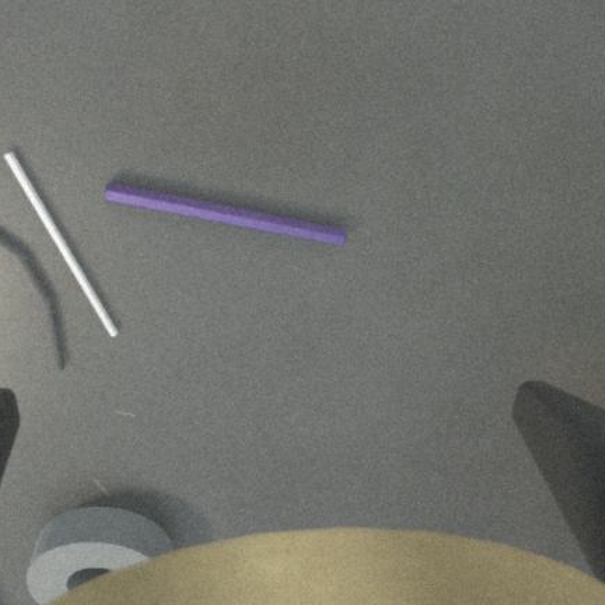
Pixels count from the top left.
Project the fingertip-to-driver bit at (59, 241) vector onto the approach axis: how long is it? Reply in plain English. Ignoring sideways offset, the driver bit at (59, 241) is ahead of the fingertips along the gripper's axis by 0.093 m.
Want to know: the roll of tape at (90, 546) or the driver bit at (224, 214), nearer the gripper tips? Reply in plain English. Of the driver bit at (224, 214) and the roll of tape, the fingertips are closer to the driver bit.
Should the end effector go left or right so it's aligned with the driver bit at (59, 241)? Reply in plain English. Horizontally, the driver bit at (59, 241) is offset from the gripper to the left.
If I'm looking through this camera, how far away is pixel (196, 331)? Reply in plain English. From the lens, pixel (196, 331) is about 0.227 m away.
Where does pixel (142, 294) sit laterally compared with the fingertips? Reply in plain English. With respect to the gripper tips, the lateral displacement of pixel (142, 294) is 0.039 m left.
am I lined up on pixel (196, 331) to within 0.03 m
(yes/no) no
Tell me the distance from the camera to pixel (142, 294). Reply in plain English. The distance between the lens and pixel (142, 294) is 0.218 m.
